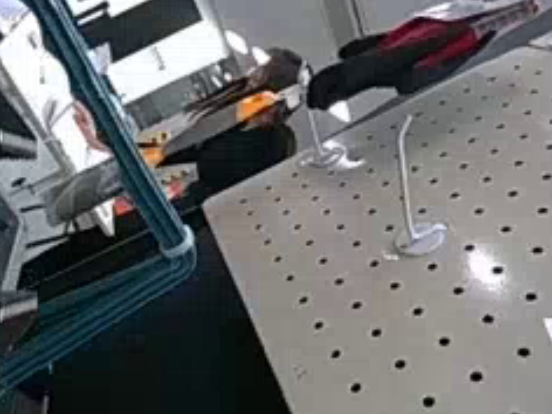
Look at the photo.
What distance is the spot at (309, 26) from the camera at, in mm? 4913 mm.
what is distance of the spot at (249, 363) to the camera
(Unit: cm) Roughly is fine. 43 cm.
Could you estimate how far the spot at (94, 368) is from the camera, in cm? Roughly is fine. 52 cm.
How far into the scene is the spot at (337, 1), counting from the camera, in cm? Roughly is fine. 426 cm.
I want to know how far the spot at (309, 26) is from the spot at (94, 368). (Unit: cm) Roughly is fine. 481 cm.
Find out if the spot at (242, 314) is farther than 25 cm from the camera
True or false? True.
